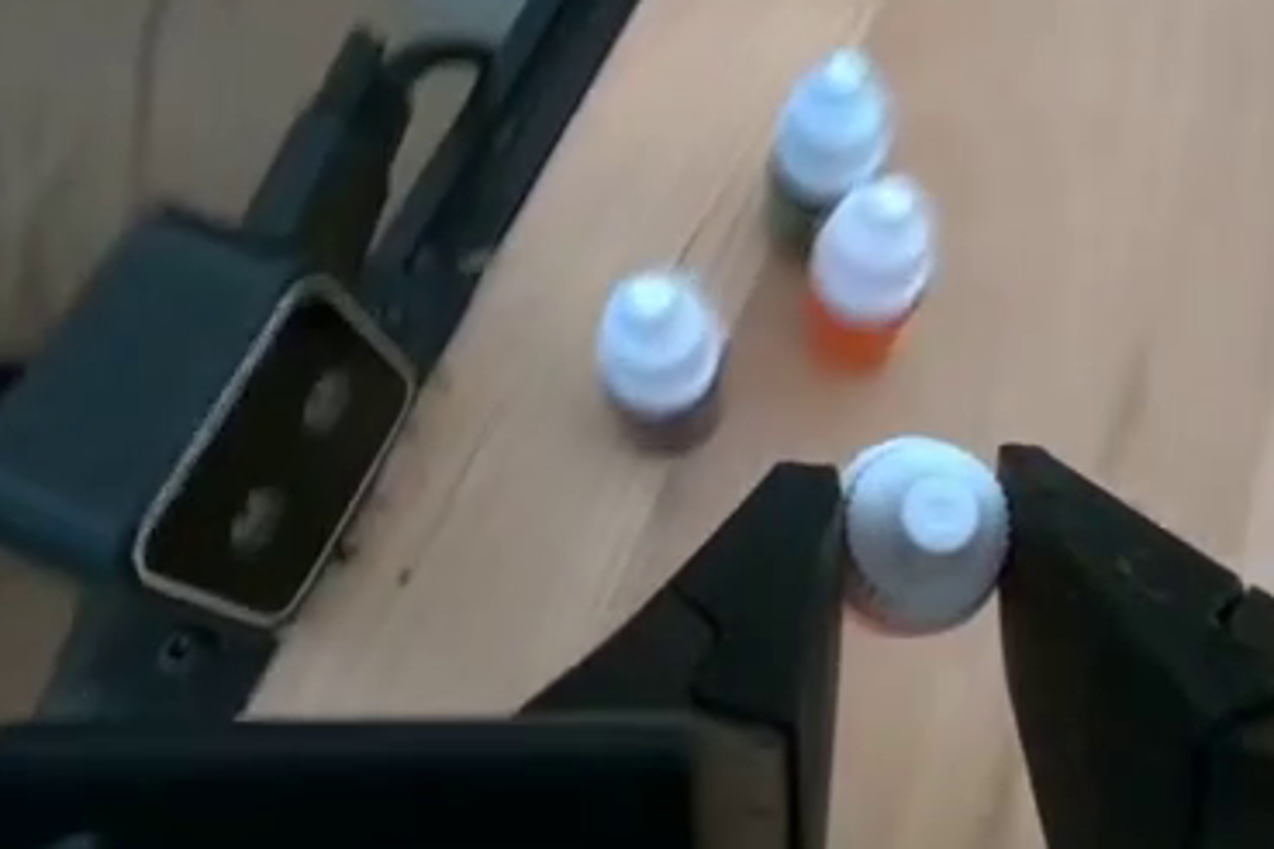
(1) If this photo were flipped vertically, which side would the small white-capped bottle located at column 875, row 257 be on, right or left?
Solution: right
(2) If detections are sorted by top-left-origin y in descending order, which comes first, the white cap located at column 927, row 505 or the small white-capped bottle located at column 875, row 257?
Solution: the white cap
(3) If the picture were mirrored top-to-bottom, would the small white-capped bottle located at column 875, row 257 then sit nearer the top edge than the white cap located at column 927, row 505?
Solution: no
